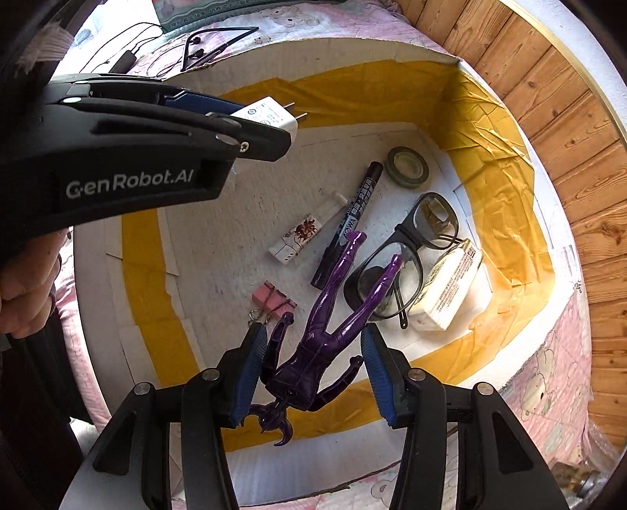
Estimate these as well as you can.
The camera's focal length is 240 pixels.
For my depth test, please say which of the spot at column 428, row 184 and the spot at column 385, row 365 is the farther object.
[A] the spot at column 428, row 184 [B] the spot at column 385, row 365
[A] the spot at column 428, row 184
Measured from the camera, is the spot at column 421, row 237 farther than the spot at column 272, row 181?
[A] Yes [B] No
[B] No
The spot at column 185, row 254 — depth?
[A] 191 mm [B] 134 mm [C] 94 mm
[A] 191 mm
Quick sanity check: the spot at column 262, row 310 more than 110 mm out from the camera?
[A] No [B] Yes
[B] Yes
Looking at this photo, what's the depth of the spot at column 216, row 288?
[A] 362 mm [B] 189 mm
[B] 189 mm
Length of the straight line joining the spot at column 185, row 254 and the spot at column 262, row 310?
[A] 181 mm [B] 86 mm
[B] 86 mm
